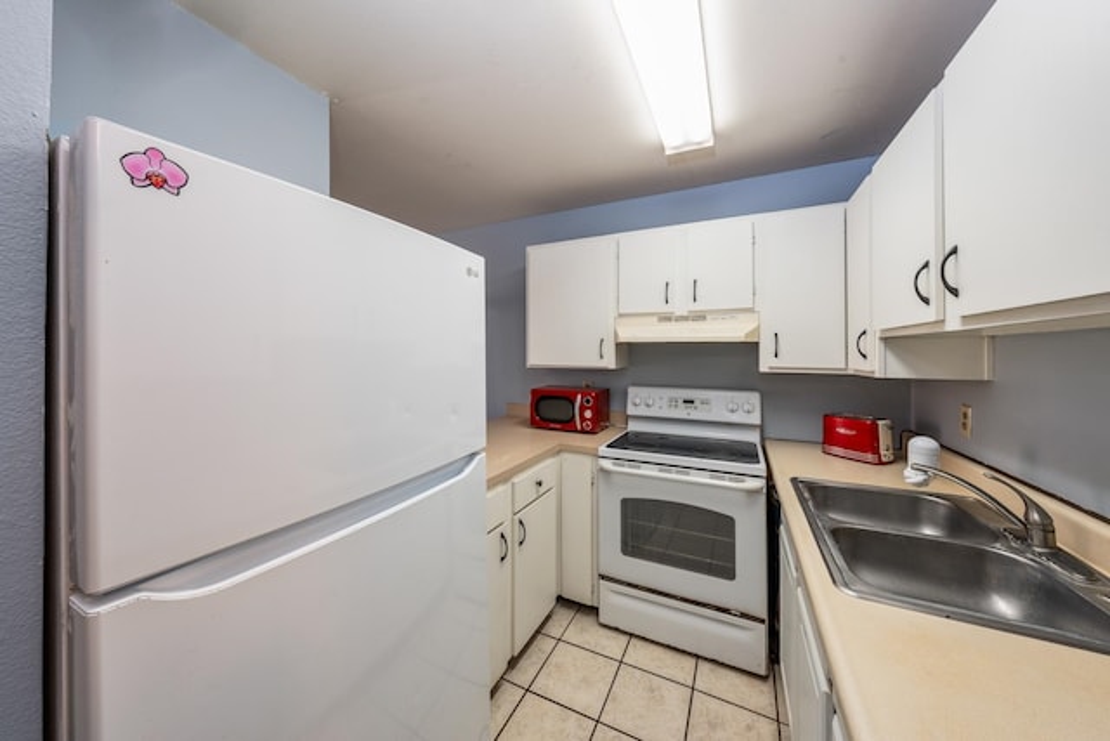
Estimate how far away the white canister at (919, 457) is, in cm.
146.5
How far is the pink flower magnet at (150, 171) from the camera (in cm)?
51.6
